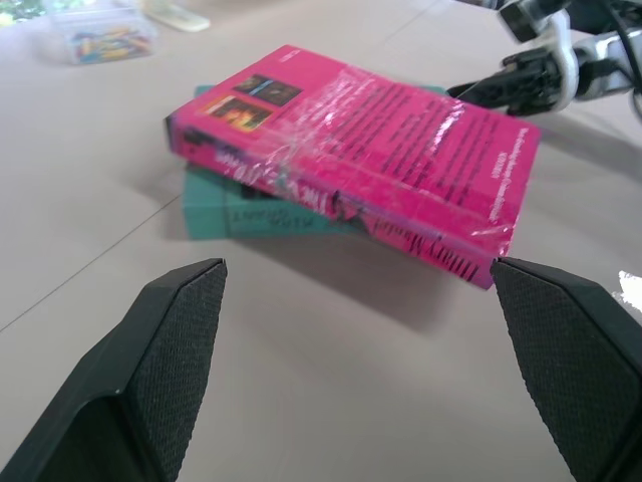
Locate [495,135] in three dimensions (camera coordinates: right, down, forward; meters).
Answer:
(0.122, -0.076, 0.277)

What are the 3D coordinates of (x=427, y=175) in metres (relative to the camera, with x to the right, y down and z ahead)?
(0.065, -0.041, 0.241)

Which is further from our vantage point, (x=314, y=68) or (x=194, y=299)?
(x=314, y=68)

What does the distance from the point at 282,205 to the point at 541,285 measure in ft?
0.613

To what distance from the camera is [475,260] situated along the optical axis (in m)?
0.206

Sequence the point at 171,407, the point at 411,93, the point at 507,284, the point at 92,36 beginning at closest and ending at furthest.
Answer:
the point at 171,407 < the point at 507,284 < the point at 411,93 < the point at 92,36

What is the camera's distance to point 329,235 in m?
0.266

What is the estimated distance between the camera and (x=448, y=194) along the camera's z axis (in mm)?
230

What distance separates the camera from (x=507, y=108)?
1.220 feet

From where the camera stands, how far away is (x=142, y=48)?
439mm

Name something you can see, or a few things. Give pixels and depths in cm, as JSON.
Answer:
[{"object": "book", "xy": [401, 131], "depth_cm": 27.1}]

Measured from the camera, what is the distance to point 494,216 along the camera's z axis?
0.222 m

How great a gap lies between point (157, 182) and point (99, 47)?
25.1cm

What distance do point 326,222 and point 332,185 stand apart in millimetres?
39

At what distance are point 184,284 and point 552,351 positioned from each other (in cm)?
7.3

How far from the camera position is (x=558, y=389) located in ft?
0.241

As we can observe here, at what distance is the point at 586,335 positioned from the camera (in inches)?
2.60

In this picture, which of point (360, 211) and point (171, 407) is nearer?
point (171, 407)
